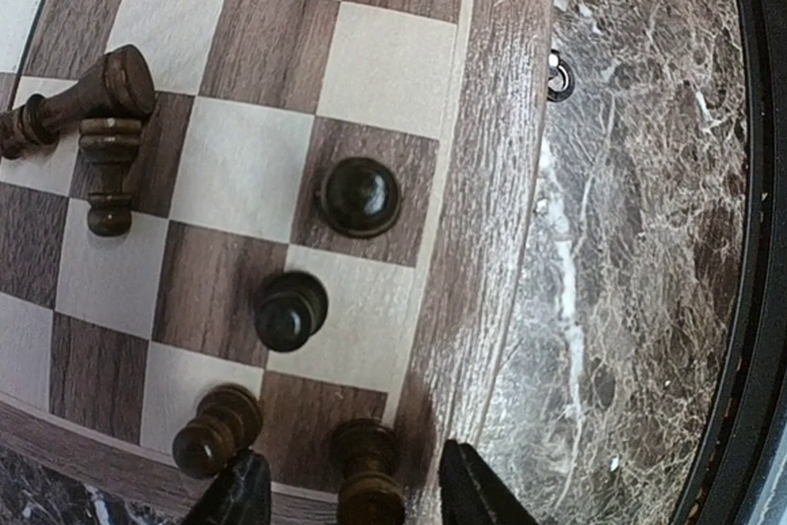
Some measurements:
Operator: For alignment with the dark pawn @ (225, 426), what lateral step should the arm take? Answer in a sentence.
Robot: The side-to-side move that centers the gripper on the dark pawn @ (225, 426) is 28 mm to the left.
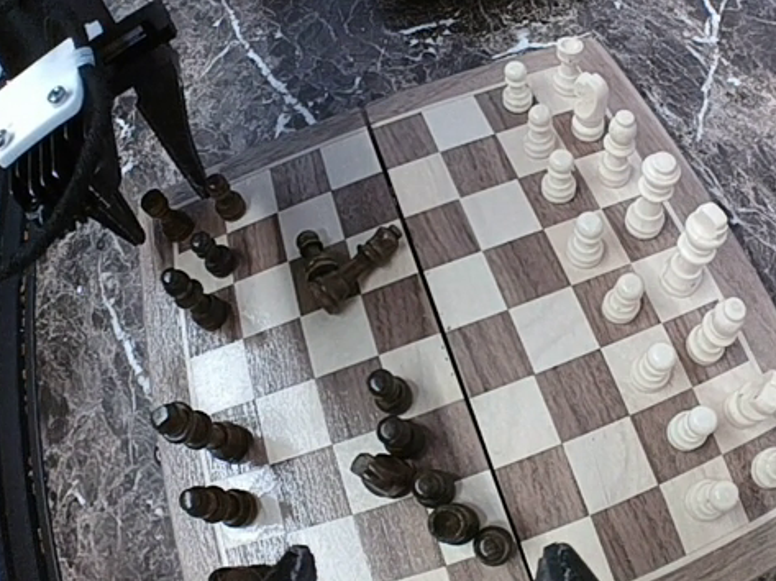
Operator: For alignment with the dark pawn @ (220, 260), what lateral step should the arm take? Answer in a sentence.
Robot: The side-to-side move that centers the gripper on the dark pawn @ (220, 260) is 101 mm to the left.
